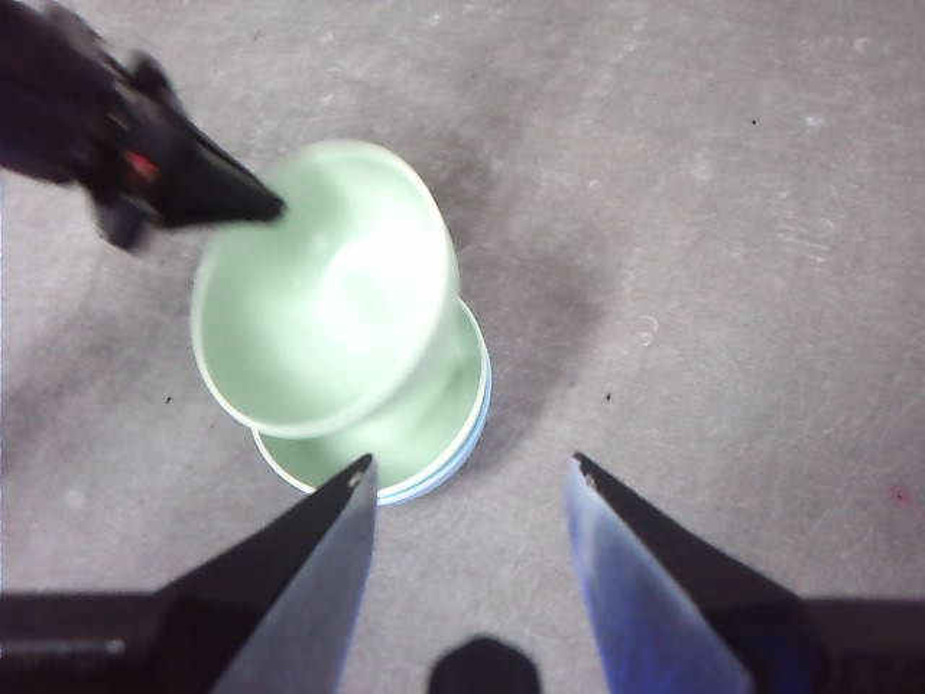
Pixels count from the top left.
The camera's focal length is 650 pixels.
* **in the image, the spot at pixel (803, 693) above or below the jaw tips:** Below.
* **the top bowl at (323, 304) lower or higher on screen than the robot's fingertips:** Higher.
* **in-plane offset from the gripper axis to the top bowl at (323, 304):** 0.080 m left, 0.033 m down.
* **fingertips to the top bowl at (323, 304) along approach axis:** 0.217 m.
